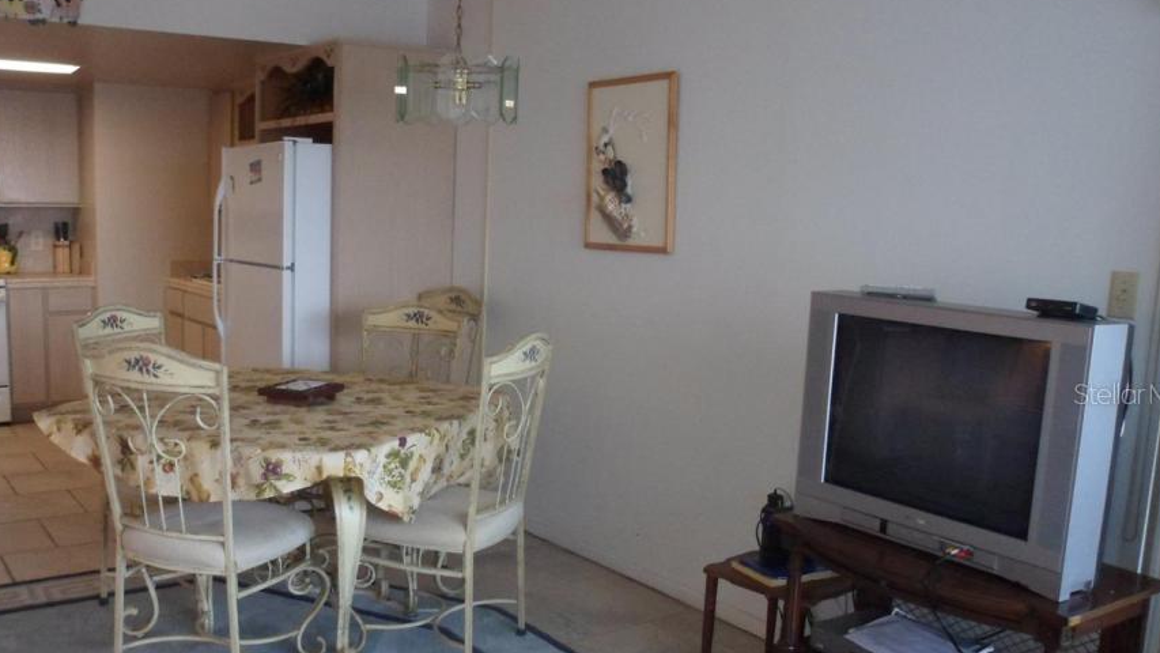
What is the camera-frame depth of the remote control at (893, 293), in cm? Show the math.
Edges: (860, 290), (936, 296)
Actual span across the view ≈ 18.8 cm
Span in the image = √((936 − 860)² + (296 − 290)²) = 76 px
Focal length ≈ 1050 px
Depth = focal length × actual span / span in the image = 1050 × 18.8 / 76 = 259.7 cm
